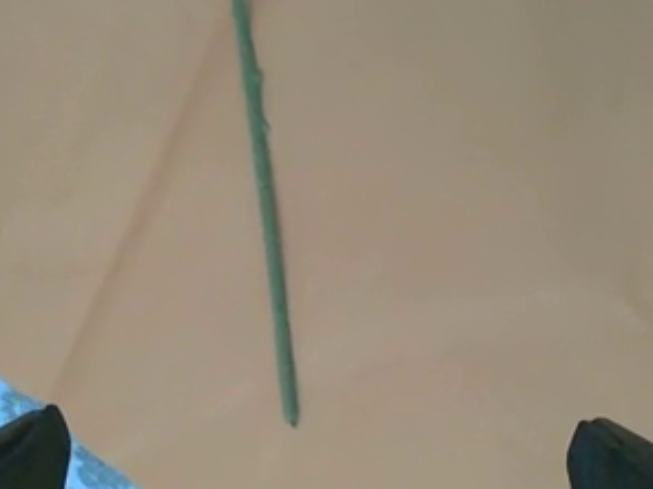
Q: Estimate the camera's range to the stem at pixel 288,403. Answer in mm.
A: 335 mm
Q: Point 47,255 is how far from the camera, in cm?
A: 38.8 cm
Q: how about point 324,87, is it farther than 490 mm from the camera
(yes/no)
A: no
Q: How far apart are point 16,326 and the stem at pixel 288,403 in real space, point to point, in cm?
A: 14.5 cm
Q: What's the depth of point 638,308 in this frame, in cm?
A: 27.9 cm
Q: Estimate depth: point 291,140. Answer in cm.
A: 33.4 cm
